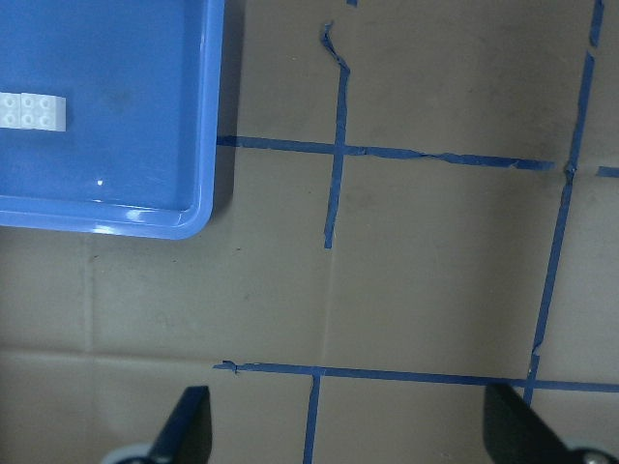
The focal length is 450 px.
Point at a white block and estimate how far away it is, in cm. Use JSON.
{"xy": [10, 101], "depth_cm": 41.3}
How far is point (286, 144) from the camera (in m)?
0.45
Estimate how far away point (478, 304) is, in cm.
48.2
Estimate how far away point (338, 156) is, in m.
0.45
